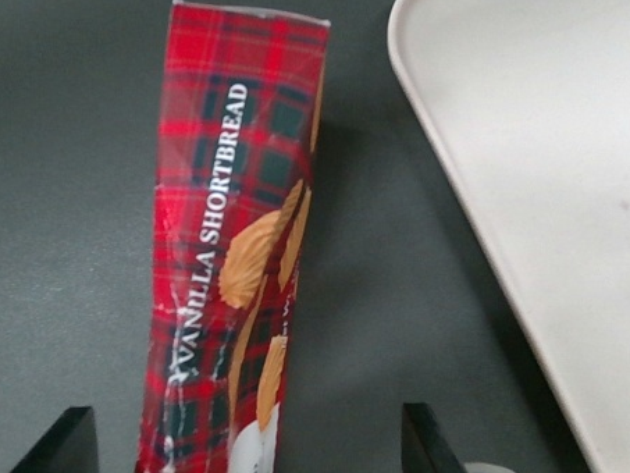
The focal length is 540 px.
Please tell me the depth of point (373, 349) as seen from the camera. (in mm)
Looks like 234 millimetres.
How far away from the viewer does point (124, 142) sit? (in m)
Somewhere near 0.233 metres.
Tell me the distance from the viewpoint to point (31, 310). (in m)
Point (31, 310) sits about 0.225 metres away.
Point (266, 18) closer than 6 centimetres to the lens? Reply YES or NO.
NO
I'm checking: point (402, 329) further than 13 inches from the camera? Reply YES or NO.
NO
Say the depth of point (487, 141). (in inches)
Close to 9.6 inches.
